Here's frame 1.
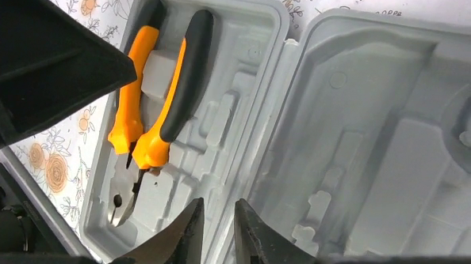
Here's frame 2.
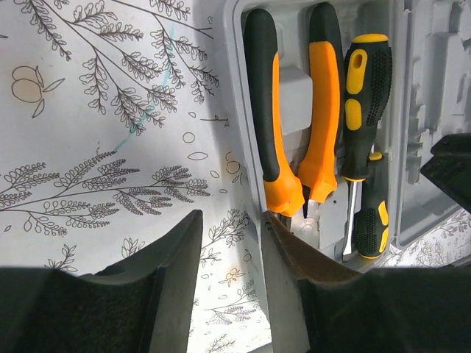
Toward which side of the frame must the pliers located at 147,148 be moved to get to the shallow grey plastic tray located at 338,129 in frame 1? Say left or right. right
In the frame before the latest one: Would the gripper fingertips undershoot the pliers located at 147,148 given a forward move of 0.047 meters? yes
